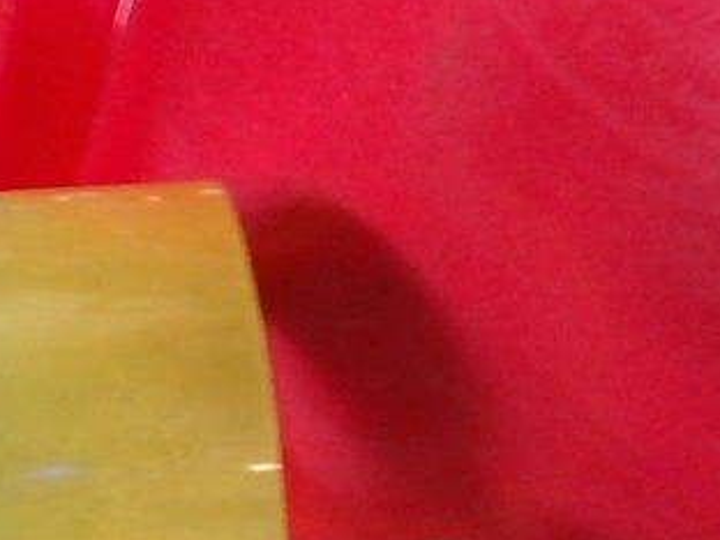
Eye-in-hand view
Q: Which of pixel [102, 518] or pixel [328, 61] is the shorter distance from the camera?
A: Going with pixel [102, 518].
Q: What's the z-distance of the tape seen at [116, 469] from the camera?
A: I'd estimate 0.120 m.
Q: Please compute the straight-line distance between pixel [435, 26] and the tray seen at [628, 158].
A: 0.047 m
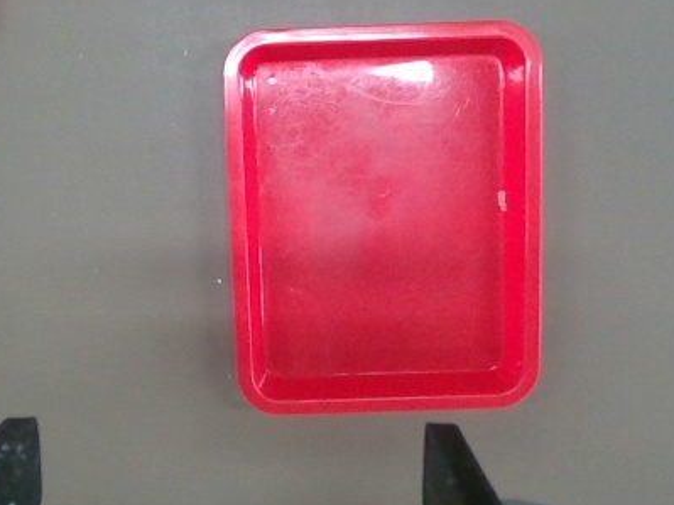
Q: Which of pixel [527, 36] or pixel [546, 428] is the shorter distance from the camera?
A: Going with pixel [527, 36].
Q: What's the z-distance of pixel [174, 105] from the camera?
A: I'd estimate 0.559 m.
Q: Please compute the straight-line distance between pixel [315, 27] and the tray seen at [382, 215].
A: 0.175 m
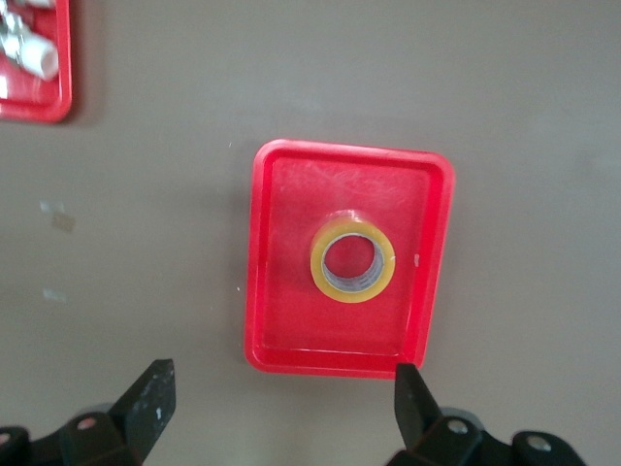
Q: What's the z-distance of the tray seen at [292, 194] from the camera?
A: I'd estimate 0.522 m.
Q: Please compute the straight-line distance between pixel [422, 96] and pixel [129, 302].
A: 0.506 m
